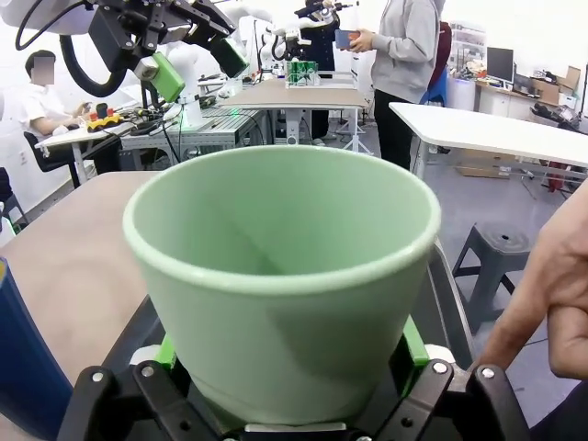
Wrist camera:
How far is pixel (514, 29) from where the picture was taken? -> Roughly 3.02 m
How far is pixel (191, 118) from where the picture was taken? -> Roughly 1.44 m
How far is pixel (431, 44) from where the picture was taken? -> Roughly 1.25 m
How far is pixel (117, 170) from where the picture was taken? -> Roughly 2.07 m
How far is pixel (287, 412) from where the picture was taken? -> Roughly 0.08 m
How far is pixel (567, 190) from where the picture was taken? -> Roughly 2.61 m
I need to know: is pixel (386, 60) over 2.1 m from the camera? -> No
